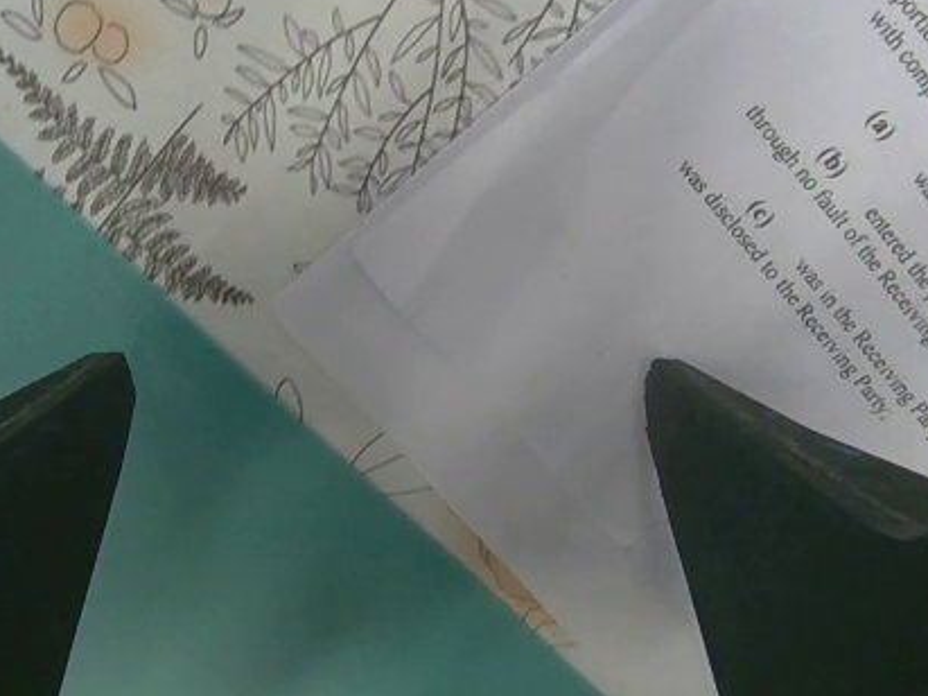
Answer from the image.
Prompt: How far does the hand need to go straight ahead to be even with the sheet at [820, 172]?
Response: 2.0 centimeters

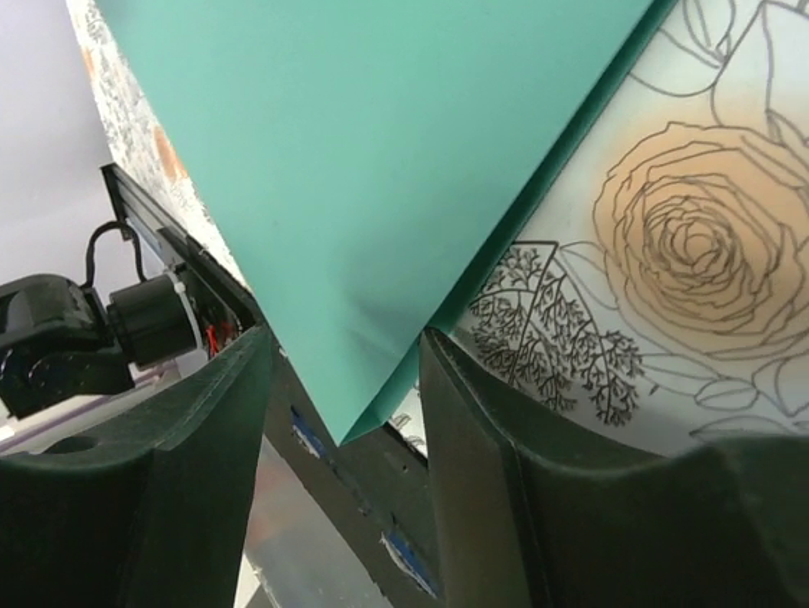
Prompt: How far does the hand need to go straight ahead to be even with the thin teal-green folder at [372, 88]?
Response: 4.5 centimeters

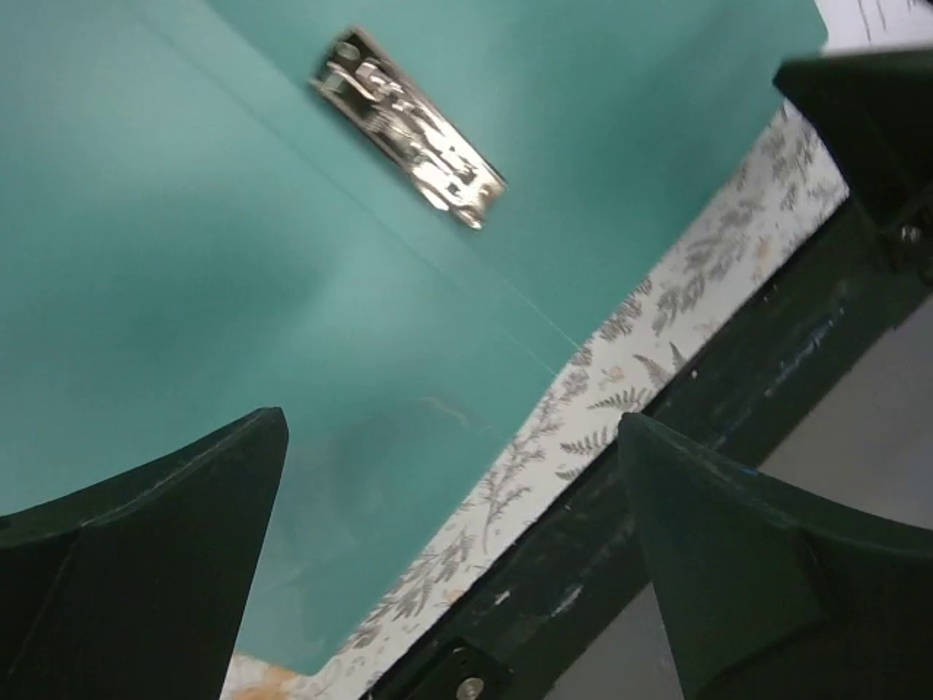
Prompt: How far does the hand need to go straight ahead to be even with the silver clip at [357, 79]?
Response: 16.6 centimeters

